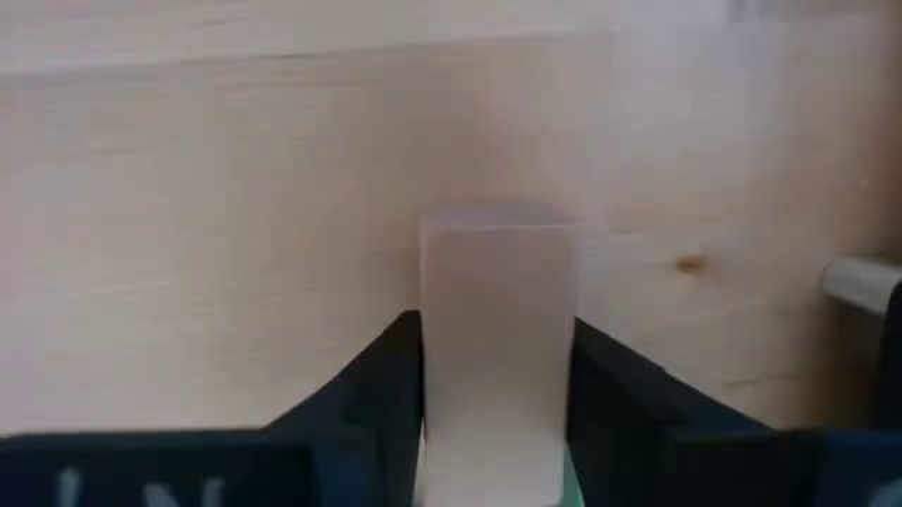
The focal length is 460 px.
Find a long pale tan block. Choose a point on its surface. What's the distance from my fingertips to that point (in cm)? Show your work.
Where the fingertips would meet: pixel (493, 328), depth ≈ 10.9 cm
Long pale tan block: pixel (496, 247), depth ≈ 8.2 cm
Forward = object depth − fingertip depth = 8.2 − 10.9 = -2.7 cm
Right of the fingertips ≈ -0.2 cm
Down from the fingertips ≈ -1.9 cm
Distance = √(forward² + right² + down²) = √((-2.7)² + (-0.2)² + (-1.9)²) = 3.3 cm
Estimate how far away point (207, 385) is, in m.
0.107
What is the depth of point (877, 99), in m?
0.117
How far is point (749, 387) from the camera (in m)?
0.130
